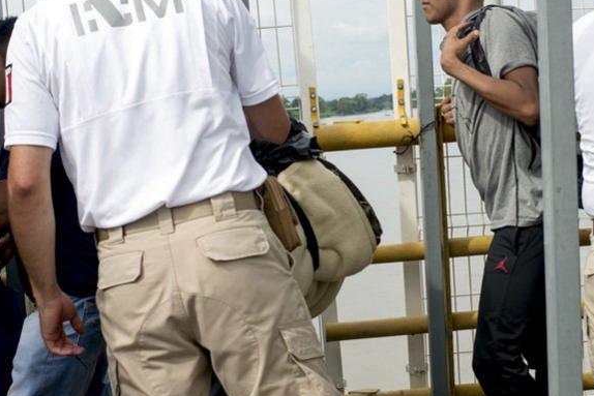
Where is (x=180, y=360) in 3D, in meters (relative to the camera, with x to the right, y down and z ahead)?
(-0.31, 0.44, 3.23)

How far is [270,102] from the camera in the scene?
11.1ft

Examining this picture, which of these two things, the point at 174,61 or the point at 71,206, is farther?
the point at 71,206

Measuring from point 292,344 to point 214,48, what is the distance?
2.67 feet

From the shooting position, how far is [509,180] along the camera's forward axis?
4.01 metres

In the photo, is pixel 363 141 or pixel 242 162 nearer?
pixel 242 162

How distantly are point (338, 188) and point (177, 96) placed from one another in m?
0.87

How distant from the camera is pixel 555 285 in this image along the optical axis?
10.0 feet

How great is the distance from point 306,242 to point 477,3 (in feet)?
3.78

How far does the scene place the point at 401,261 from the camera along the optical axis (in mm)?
4838

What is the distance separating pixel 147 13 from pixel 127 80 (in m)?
0.18

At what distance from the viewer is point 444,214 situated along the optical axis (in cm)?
471

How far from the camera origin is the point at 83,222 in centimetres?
326

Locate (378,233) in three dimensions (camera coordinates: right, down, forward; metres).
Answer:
(0.27, 0.12, 3.94)

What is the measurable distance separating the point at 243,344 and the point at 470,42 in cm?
146

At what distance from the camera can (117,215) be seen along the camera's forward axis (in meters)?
3.16

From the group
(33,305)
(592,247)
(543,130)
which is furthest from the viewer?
(33,305)

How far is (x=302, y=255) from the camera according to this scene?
3.74 m

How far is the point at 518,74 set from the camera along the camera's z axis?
3888 mm

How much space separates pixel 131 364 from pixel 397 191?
194 centimetres

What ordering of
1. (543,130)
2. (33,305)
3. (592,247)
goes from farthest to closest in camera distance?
(33,305) → (592,247) → (543,130)

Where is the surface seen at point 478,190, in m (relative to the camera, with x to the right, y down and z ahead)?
(0.64, -0.03, 4.16)

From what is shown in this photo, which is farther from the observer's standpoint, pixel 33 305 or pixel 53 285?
pixel 33 305
